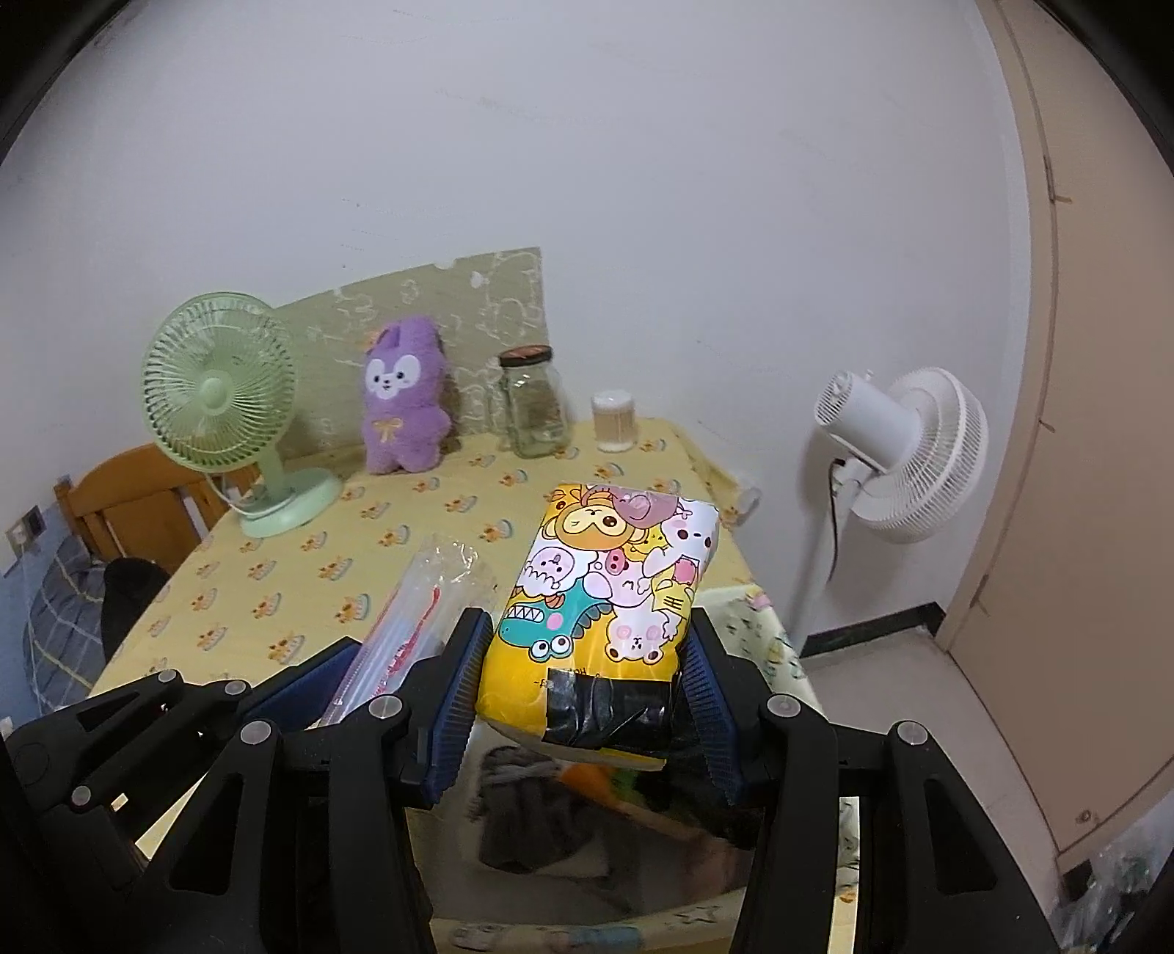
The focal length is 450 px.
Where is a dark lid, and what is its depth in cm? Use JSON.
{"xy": [526, 356], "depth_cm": 53.5}
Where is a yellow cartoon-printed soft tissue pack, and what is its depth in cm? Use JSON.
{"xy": [608, 601], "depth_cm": 10.8}
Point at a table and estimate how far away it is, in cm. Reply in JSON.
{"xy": [330, 573], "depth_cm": 41.6}
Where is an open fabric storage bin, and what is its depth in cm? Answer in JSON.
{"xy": [763, 638], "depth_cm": 19.2}
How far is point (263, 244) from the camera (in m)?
0.50
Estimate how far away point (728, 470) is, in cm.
76.1
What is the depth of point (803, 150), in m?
0.48
